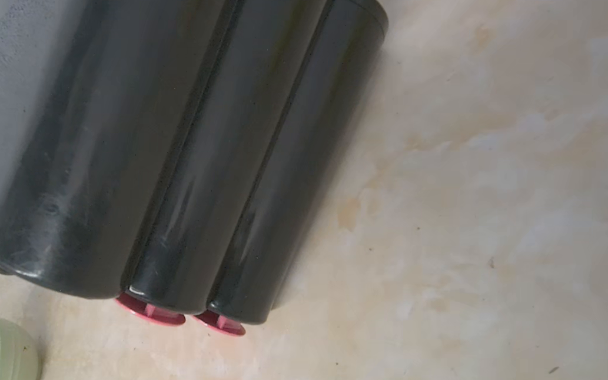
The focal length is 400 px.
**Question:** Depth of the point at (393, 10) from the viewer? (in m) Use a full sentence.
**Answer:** The range from the camera to the point at (393, 10) is 0.296 m.

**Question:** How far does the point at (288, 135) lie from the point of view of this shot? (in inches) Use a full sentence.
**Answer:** The estimated depth of the point at (288, 135) from the camera is 8.6 in.

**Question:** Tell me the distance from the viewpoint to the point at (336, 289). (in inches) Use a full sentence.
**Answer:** From where the picture was taken, the point at (336, 289) is about 10.1 in away.

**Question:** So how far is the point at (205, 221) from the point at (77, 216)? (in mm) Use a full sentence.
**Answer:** As the crow flies, the point at (205, 221) to the point at (77, 216) is 60 mm.

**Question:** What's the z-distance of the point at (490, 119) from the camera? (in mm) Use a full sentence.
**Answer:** Along the camera's viewing axis, the point at (490, 119) is 245 mm out.

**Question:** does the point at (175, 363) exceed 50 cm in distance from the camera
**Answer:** Nope

